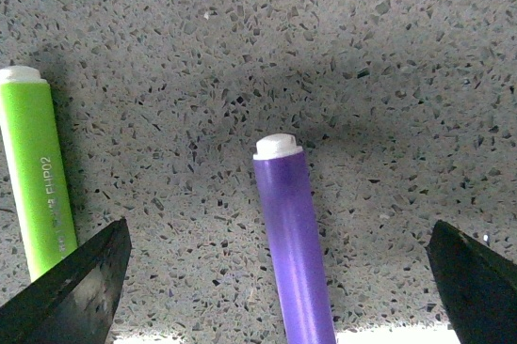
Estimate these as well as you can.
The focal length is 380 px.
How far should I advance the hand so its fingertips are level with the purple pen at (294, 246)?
0.6 centimetres
